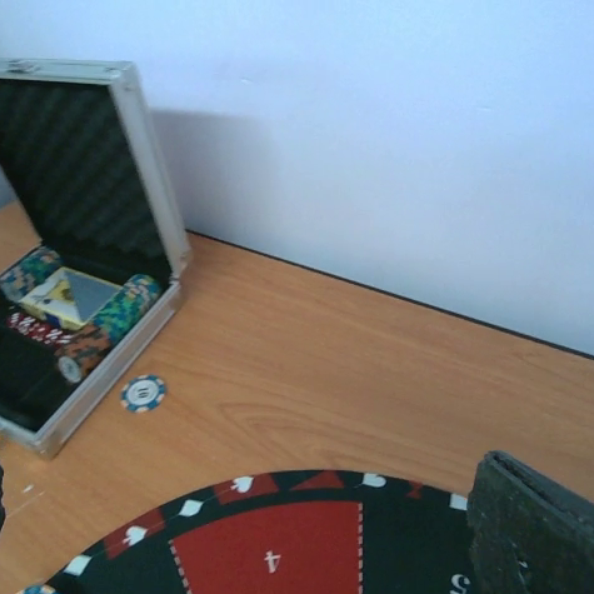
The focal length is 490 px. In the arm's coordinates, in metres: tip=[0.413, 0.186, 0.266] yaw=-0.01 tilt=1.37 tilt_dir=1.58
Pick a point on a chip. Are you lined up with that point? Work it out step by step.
Chip: pixel (143, 393)
Spot straight below the gripper: below the picture
Offset right in the picture ~ -0.109 m
Offset up in the picture ~ 0.231 m
Picture right, in the arm's axes = (cos(yaw), sin(yaw)) = (cos(-0.01), sin(-0.01)) = (1.000, -0.010)
Picture up, in the arm's axes = (-sin(yaw), cos(yaw)) = (0.010, 1.000)
Move = offset right * picture right + offset up * picture up = -0.109 * (1.000, -0.010) + 0.231 * (0.010, 1.000) = (-0.107, 0.232) m
Target = tip + move = (0.413, 0.186) + (-0.107, 0.232) = (0.306, 0.418) m
Length of the move = sqrt((-0.107)**2 + 0.232**2) = 0.255 m
Lined up (within 0.02 m)? 0.255 >= 0.02, so no
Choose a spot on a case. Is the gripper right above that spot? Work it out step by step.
Case: pixel (65, 125)
Spot straight below the gripper: below the picture
Offset right in the picture ~ -0.162 m
Offset up in the picture ~ 0.378 m
Picture right, in the arm's axes = (cos(yaw), sin(yaw)) = (cos(-0.01), sin(-0.01)) = (1.000, -0.010)
Picture up, in the arm's axes = (-sin(yaw), cos(yaw)) = (0.010, 1.000)
Move = offset right * picture right + offset up * picture up = -0.162 * (1.000, -0.010) + 0.378 * (0.010, 1.000) = (-0.158, 0.380) m
Target = tip + move = (0.413, 0.186) + (-0.158, 0.380) = (0.255, 0.566) m
Length of the move = sqrt((-0.158)**2 + 0.380**2) = 0.412 m
Lined up (within 0.02 m)? 0.412 >= 0.02, so no
